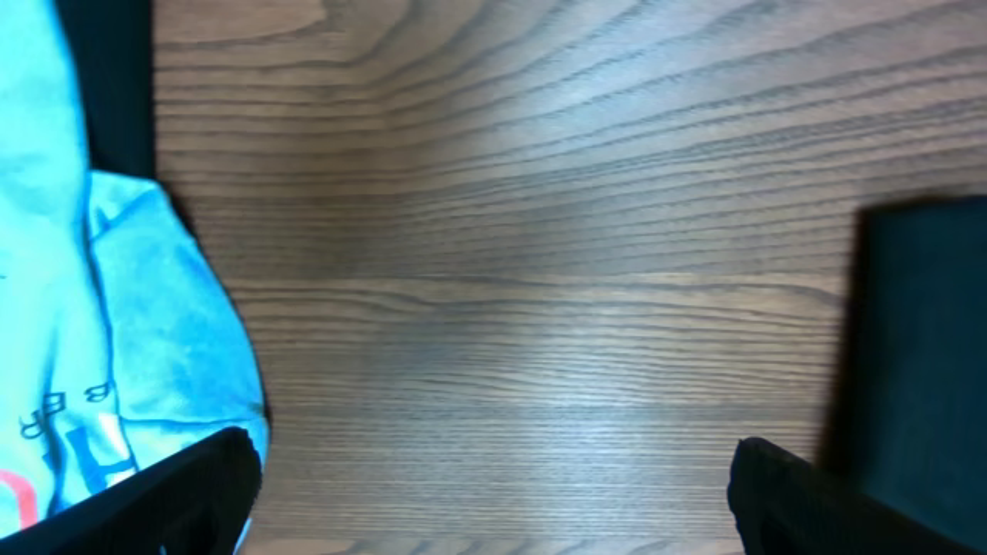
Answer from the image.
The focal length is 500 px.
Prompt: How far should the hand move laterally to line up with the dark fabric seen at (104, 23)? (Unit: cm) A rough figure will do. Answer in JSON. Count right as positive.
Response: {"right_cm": -15}

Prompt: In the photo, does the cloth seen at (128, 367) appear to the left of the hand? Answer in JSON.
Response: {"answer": true}

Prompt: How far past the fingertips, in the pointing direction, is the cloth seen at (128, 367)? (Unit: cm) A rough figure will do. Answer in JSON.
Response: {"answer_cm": 13}

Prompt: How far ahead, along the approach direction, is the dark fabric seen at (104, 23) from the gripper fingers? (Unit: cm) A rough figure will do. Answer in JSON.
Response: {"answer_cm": 15}

